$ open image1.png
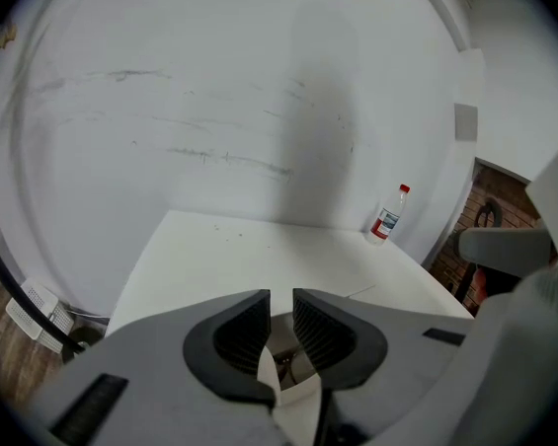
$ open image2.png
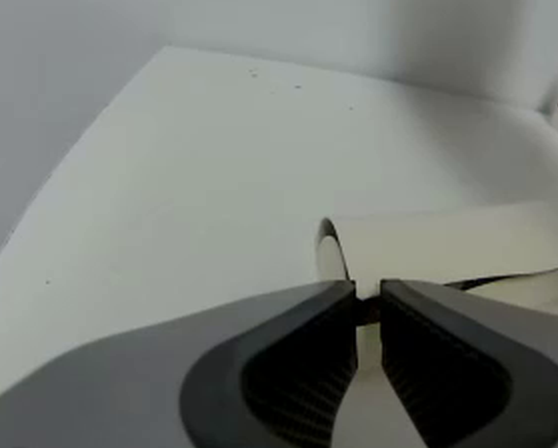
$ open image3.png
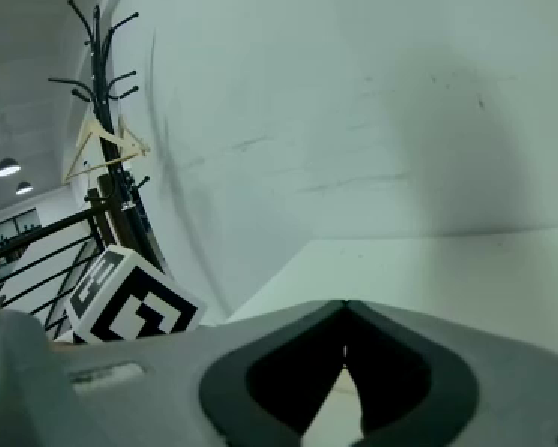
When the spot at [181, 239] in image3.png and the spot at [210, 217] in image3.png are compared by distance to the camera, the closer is the spot at [210, 217] in image3.png.
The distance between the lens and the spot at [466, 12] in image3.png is 19.8 cm.
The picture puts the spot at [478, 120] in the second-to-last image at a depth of 33.0 cm.
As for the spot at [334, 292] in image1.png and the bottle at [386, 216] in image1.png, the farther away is the bottle at [386, 216] in image1.png.
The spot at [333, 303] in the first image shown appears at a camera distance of 7.8 cm.
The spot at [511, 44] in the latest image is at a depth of 17.3 cm.
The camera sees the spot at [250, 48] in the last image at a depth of 50.9 cm.
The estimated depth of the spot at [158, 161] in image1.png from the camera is 25.2 cm.
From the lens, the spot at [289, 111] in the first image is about 28.1 cm away.
